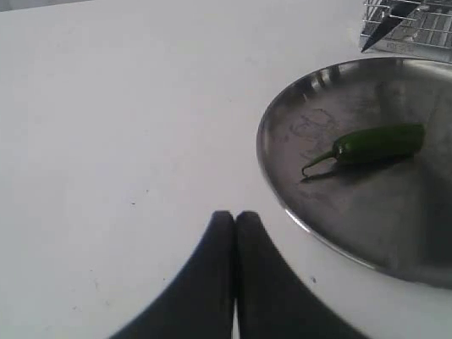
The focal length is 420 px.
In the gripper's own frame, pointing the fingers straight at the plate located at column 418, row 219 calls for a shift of 0.128 metres right and 0.086 metres down.
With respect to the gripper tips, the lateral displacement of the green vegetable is 0.118 metres right.
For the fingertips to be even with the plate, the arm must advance 0.148 metres.
